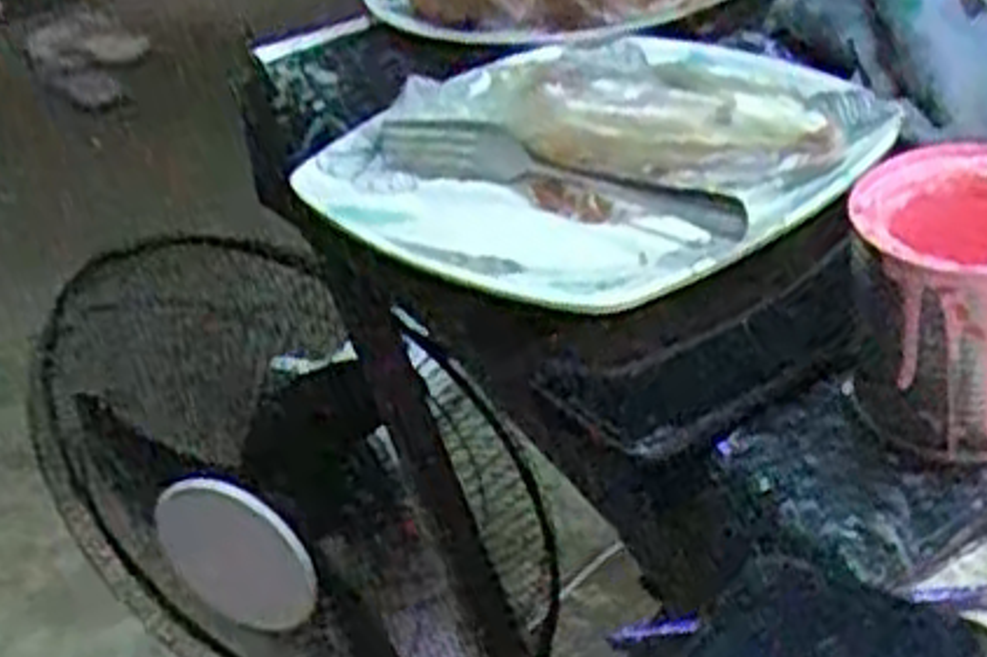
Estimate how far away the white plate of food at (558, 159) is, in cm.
55.3
